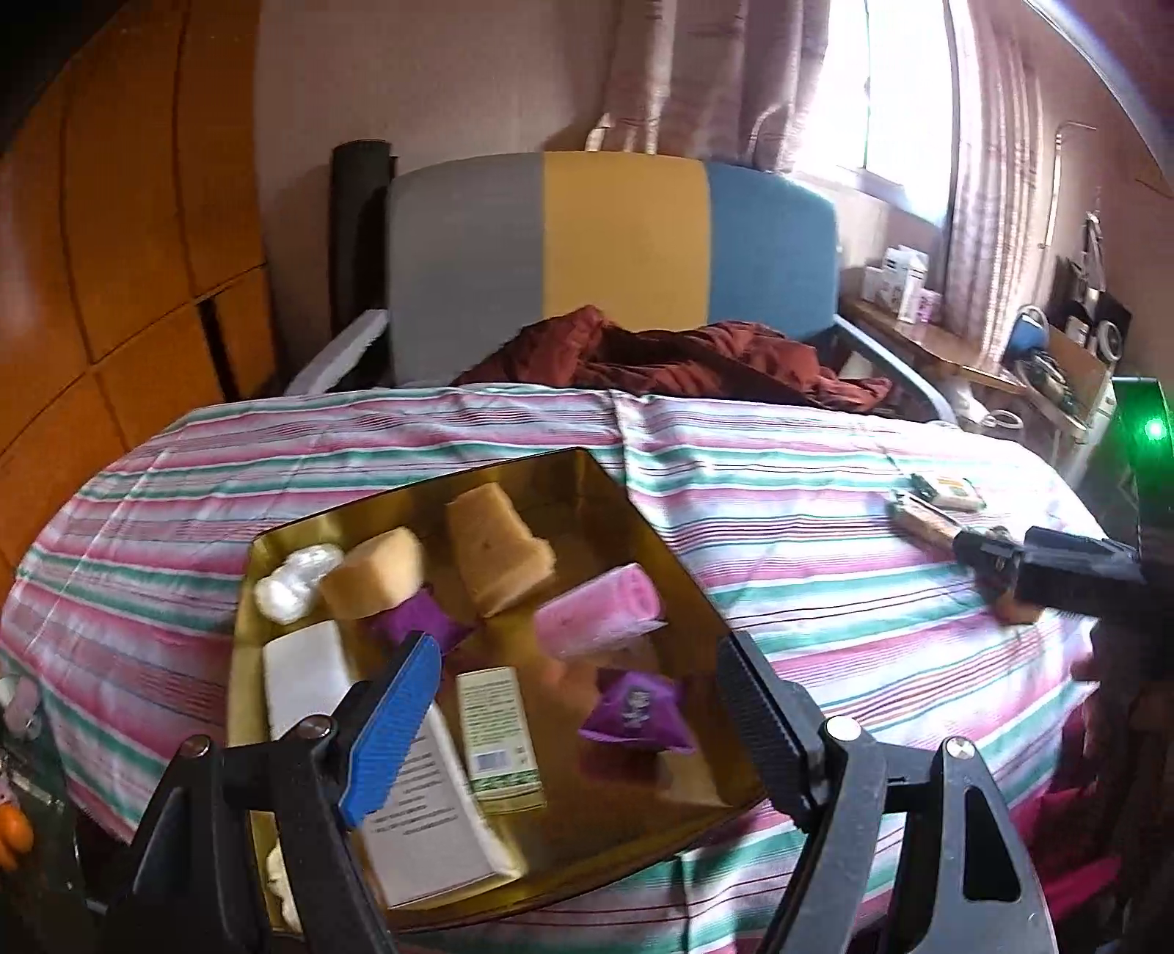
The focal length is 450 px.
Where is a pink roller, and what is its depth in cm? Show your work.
Pixel: (599, 610)
Endpoints: (539, 647), (656, 590)
Size in pixels = √((656 - 539)² + (647 - 590)²) = 130 px
Actual size ≈ 7.2 cm
Depth = focal length × actual size / size in pixels = 450 × 7.2 / 130 = 24.9 cm
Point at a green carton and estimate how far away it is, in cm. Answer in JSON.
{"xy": [500, 727], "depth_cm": 20.2}
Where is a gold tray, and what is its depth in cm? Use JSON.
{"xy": [603, 484], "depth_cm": 33.4}
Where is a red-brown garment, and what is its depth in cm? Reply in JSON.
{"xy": [676, 360], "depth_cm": 64.4}
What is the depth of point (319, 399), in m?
0.550
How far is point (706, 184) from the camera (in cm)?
82.3
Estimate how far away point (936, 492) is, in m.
0.401
